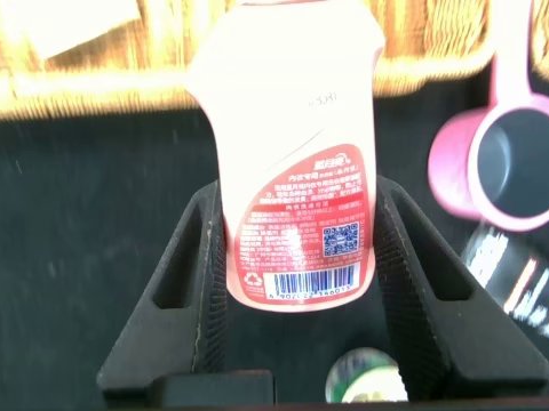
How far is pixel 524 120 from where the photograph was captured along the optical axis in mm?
274

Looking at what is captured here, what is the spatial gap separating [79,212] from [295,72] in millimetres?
211

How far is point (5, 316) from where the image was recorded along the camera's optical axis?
238mm

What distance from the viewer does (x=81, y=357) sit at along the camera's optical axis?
0.252 m

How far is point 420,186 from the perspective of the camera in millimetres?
299

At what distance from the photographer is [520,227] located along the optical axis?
0.263 meters

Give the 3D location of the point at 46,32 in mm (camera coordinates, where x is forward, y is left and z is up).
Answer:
(204, 130, 98)

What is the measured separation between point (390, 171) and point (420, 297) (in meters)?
0.228

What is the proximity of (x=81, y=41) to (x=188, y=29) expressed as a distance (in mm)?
67

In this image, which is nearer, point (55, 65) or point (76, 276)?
point (55, 65)

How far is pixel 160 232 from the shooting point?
0.256 m

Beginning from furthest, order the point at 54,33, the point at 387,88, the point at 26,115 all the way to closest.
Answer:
the point at 387,88
the point at 26,115
the point at 54,33

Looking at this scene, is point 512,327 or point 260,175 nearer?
point 512,327

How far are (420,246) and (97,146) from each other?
22.0cm

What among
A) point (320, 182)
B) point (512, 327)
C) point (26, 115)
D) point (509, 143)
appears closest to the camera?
point (512, 327)

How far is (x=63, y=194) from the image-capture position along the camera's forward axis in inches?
9.42

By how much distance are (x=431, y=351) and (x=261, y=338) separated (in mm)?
226

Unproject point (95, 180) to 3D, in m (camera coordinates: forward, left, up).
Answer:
(0.243, 0.120, 0.016)

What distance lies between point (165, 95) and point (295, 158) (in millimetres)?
149

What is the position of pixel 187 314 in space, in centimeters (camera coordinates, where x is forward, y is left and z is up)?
(7.5, 1.8, -2.2)

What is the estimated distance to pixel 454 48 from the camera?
244 millimetres

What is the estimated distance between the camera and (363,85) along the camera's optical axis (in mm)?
92

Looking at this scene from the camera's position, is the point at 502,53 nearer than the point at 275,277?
No
